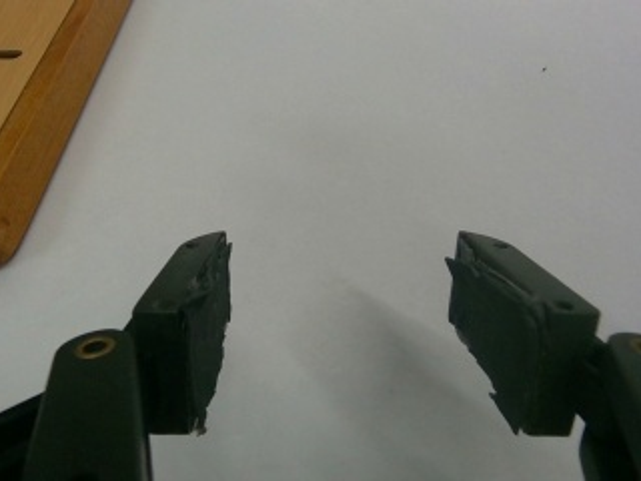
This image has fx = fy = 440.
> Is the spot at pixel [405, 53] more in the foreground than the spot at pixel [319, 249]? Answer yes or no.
no
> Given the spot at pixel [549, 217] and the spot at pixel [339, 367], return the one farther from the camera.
the spot at pixel [549, 217]
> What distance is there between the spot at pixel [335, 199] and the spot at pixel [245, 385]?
0.069 metres
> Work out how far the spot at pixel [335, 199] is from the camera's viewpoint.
0.153 metres
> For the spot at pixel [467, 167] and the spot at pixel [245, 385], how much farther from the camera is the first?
0.037 metres
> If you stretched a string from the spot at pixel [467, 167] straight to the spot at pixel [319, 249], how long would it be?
0.063 metres
